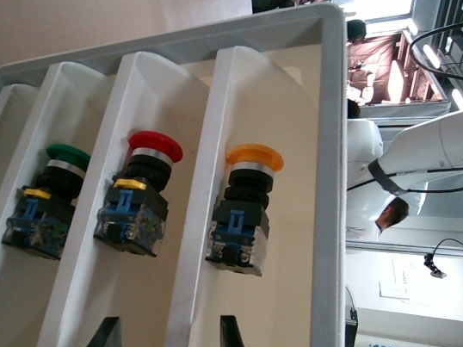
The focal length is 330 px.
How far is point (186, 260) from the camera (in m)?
0.169
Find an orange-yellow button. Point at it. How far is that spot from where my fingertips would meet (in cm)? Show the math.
Where the fingertips would meet: at (171, 334), depth ≈ 16.4 cm
Orange-yellow button: at (245, 152), depth ≈ 20.7 cm
Ahead = object depth − fingertip depth = 20.7 − 16.4 = 4.3 cm
Right of the fingertips ≈ 4.4 cm
Down from the fingertips ≈ -9.6 cm
Distance = √(ahead² + right² + down²) = √(4.3² + 4.4² + (-9.6)²) = 11.4 cm
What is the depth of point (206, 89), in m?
0.243
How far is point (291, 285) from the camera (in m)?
0.213
